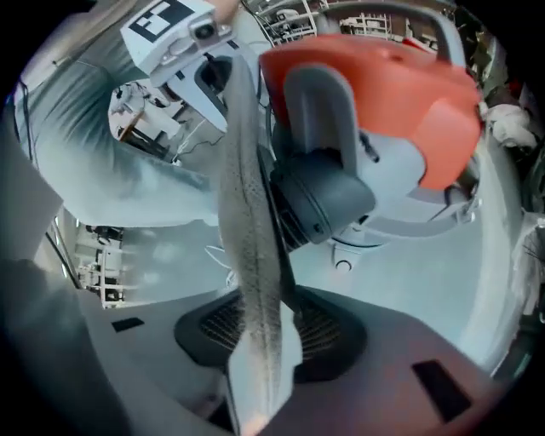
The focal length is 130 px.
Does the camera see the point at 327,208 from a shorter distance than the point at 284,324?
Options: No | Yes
Yes
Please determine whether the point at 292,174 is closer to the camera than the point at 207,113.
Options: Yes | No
Yes
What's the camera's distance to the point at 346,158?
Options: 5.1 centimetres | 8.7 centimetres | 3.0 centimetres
5.1 centimetres
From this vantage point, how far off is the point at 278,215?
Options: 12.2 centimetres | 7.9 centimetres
7.9 centimetres
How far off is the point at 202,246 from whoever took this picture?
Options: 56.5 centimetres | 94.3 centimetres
56.5 centimetres
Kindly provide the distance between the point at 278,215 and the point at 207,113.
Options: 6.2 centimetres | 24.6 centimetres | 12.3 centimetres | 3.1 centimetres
12.3 centimetres
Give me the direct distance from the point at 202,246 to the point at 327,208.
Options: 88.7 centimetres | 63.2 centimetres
63.2 centimetres
